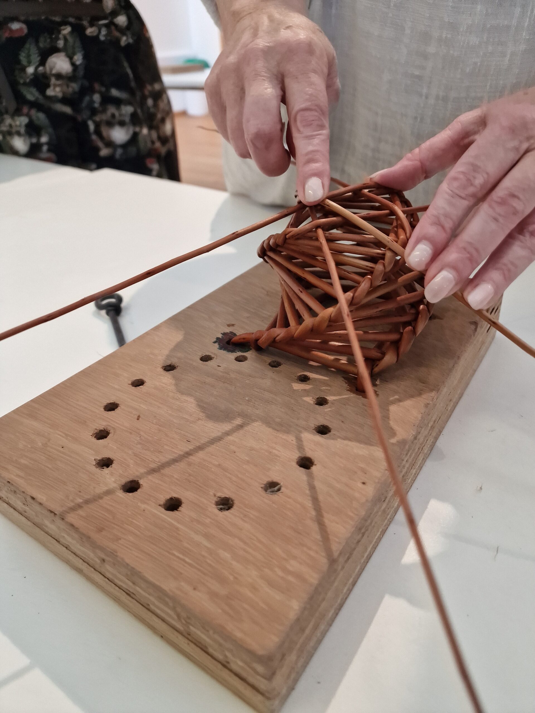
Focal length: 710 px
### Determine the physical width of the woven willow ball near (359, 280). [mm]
Around 110 millimetres

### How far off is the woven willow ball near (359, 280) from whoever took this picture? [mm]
Around 410 millimetres

